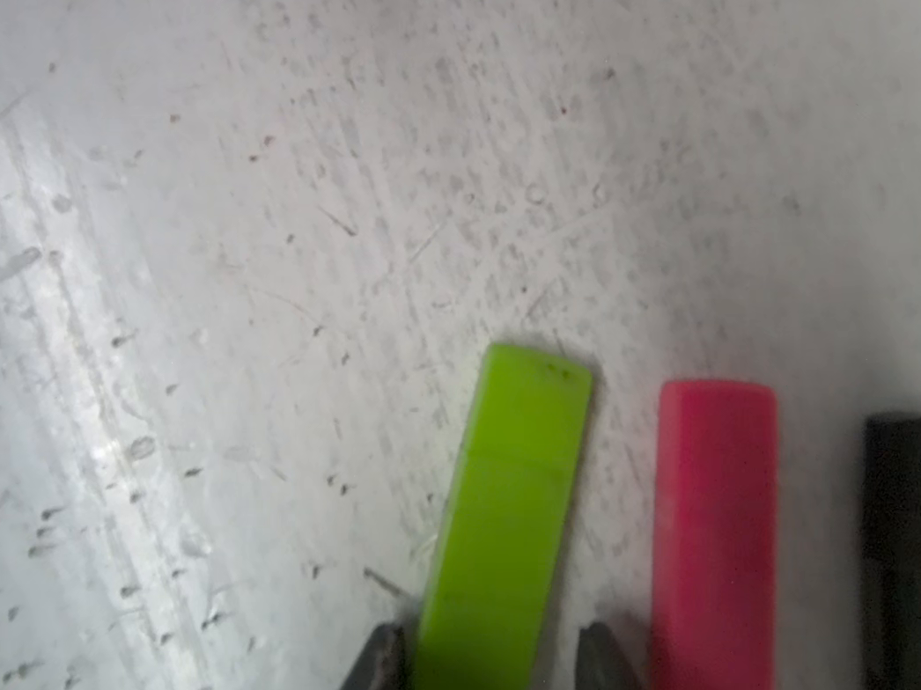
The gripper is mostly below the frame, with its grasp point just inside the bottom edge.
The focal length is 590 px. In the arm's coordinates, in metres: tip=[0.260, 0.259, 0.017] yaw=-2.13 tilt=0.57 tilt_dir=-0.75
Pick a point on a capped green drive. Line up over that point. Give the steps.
Capped green drive: pixel (507, 535)
Where the gripper would land: (493, 657)
Error right in the image ~ 0.001 m
Error up in the image ~ 0.019 m
Image right, in the arm's axes = (cos(yaw), sin(yaw)) = (cos(-2.13), sin(-2.13)) = (-0.531, -0.848)
Image up, in the arm's axes = (-sin(yaw), cos(yaw)) = (0.848, -0.531)
Move = error right * image right + error up * image up = 0.001 * (-0.531, -0.848) + 0.019 * (0.848, -0.531) = (0.016, -0.011) m
New position = tip + move = (0.260, 0.259) + (0.016, -0.011) = (0.276, 0.248) m
Distance to move = sqrt(0.016**2 + (-0.011)**2) = 0.019 m
Lined up before moving (within 0.02 m)? 0.019 < 0.02, so yes
